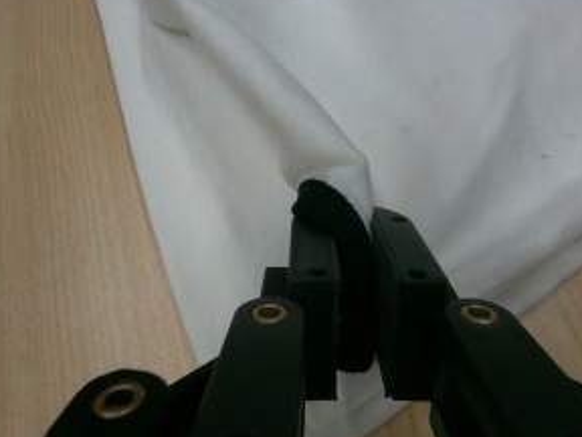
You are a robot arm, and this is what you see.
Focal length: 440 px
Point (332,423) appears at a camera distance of 0.094m.
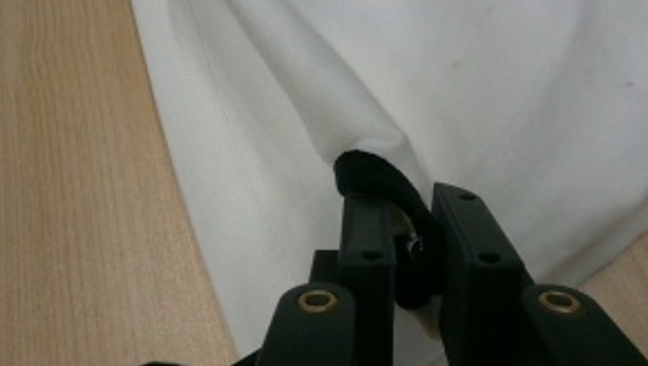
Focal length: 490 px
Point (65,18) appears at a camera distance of 0.179m.
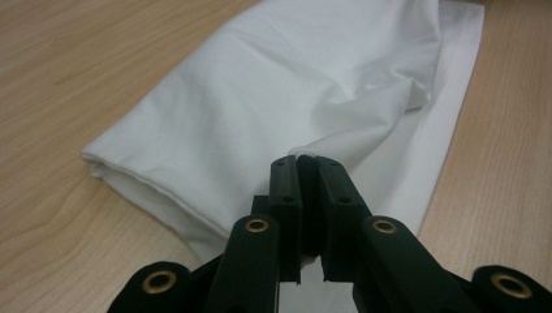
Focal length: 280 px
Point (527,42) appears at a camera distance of 0.258m.
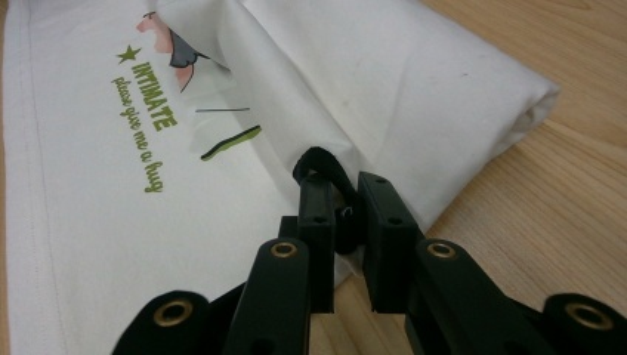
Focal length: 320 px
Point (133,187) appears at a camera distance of 0.154m.
